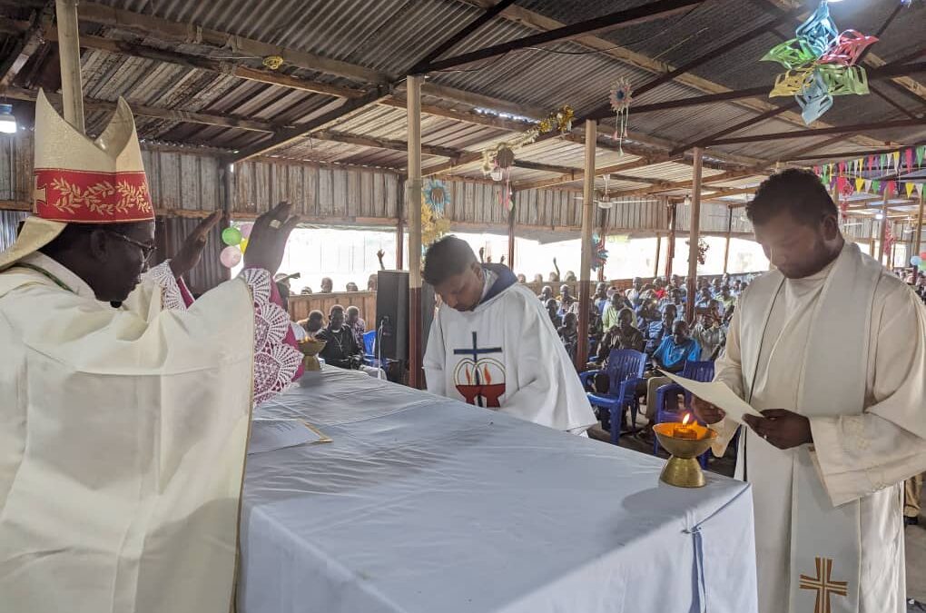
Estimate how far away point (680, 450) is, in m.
1.40
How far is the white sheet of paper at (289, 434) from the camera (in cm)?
184.3
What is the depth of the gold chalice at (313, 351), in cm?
268.4
